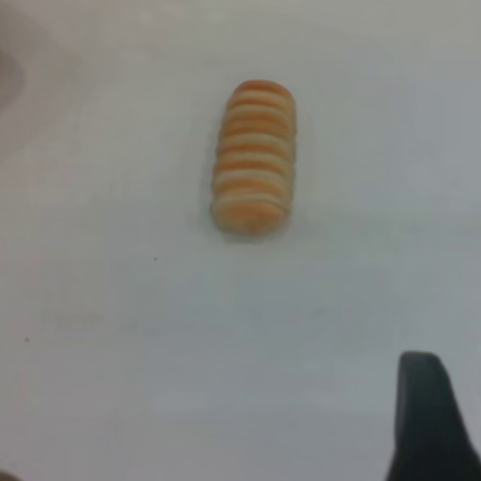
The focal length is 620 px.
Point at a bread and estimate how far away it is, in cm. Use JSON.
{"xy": [253, 181], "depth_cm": 46.3}
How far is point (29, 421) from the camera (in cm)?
40.1
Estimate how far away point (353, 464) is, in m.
0.403
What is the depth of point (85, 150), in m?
0.517
